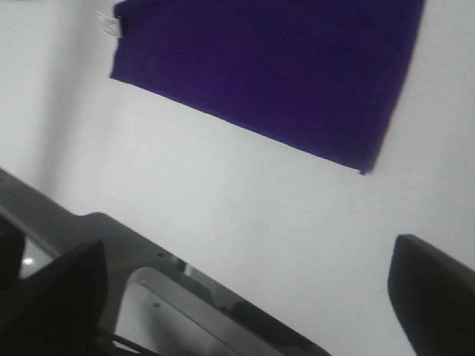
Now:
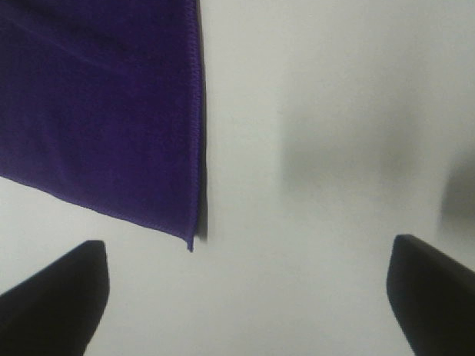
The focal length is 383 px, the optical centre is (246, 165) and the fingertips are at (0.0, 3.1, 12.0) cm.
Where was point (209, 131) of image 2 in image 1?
[401, 98]
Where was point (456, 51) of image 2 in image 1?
out of view
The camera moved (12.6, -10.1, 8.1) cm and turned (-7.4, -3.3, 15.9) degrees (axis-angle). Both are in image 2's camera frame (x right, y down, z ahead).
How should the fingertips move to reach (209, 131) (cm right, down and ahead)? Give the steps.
In image 1: (401, 98)
Lens distortion: small
Without the rotation = (401, 98) rotated by (7.4, 3.3, -15.9) degrees = (401, -3)
Disparity in x = 401 − 209 = 192 px
Pixels from centre = 401 − 246 = 155 px
Depth = (focal length × move right − pixels from centre × move ahead) ÷ disparity = (383 × 12.6 − 155 × 8.1) ÷ 192 = (4825.8 − 1255.5) ÷ 192 = 3570.3 ÷ 192 = 18.6 cm
Right of the camera = (x − centre x) × depth ÷ focal length = (209 − 246) × 18.6 ÷ 383 = -1.8 cm
Down from the camera = (y − centre y) × depth ÷ focal length = (131 − 165) × 18.6 ÷ 383 = -1.7 cm
From the fingertips = (right, down, depth) − fingertips = (-1.8, -1.7, 18.6) − (0.0, 3.1, 12.0) = (-1.8, -4.8, 6.6) cm
Between the fingers? no
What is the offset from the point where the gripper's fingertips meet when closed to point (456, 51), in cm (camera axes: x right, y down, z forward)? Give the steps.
In image 1: out of view, so can't triangulate
Depth by eye ≈ 12.7 cm
Right of the camera = (x − centre x) × depth ÷ focal length = (456 − 246) × 12.7 ÷ 383 = 7.0 cm
Down from the camera = (y − centre y) × depth ÷ focal length = (51 − 165) × 12.7 ÷ 383 = -3.8 cm
From the fingertips = (right, down, depth) − fingertips = (7.0, -3.8, 12.7) − (0.0, 3.1, 12.0) = (7.0, -6.9, 0.7) cm
Between the fingers? no
